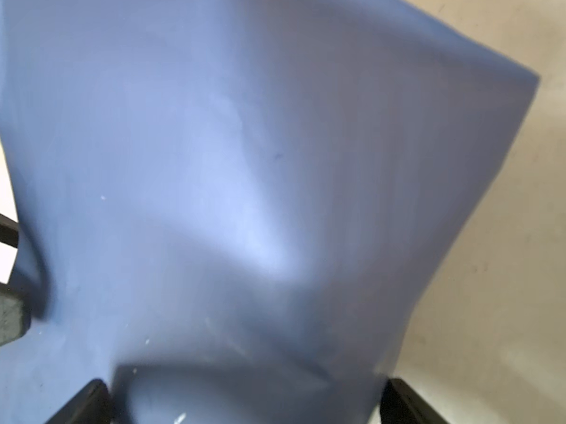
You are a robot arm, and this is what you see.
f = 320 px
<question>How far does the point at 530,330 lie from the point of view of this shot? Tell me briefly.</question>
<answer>The point at 530,330 sits about 0.106 m away.</answer>
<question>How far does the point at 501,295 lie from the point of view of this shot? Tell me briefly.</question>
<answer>Roughly 0.110 m from the viewpoint.</answer>
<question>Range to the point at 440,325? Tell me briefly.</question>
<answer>0.117 m.</answer>
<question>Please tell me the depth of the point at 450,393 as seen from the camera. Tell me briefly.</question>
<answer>Depth: 0.114 m.</answer>
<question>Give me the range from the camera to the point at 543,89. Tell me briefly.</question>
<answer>0.108 m from the camera.</answer>
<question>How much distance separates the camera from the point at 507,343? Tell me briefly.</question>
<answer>About 0.108 m.</answer>
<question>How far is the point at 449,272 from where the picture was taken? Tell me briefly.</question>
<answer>That's 0.116 m.</answer>
